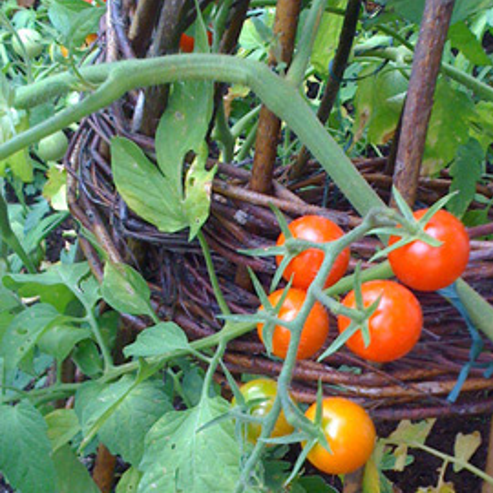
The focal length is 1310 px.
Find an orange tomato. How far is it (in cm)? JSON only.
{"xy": [289, 314], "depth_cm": 47.6}
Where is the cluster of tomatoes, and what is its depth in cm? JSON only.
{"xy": [380, 322], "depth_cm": 45.2}
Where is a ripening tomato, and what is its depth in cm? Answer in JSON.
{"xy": [386, 322], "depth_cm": 45.2}
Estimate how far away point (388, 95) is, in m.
0.731
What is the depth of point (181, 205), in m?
0.510
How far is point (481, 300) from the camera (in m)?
0.483
